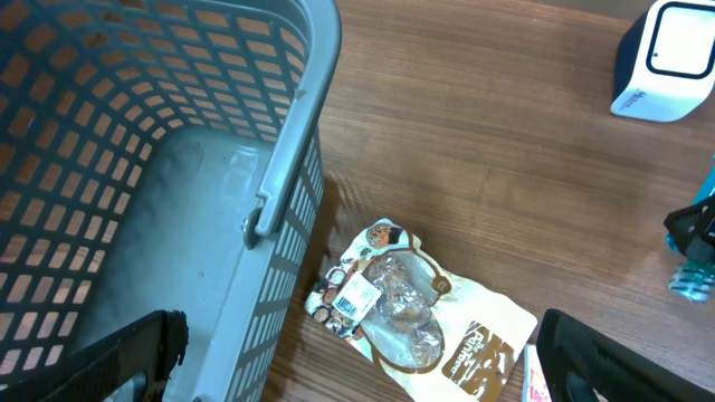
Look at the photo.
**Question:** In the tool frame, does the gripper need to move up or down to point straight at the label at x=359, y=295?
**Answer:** Down.

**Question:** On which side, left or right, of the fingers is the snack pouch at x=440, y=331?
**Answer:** Right.

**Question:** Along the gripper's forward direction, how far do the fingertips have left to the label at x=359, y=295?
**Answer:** Approximately 25.8 centimeters.

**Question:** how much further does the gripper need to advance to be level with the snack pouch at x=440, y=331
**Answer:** Approximately 22.7 centimeters.

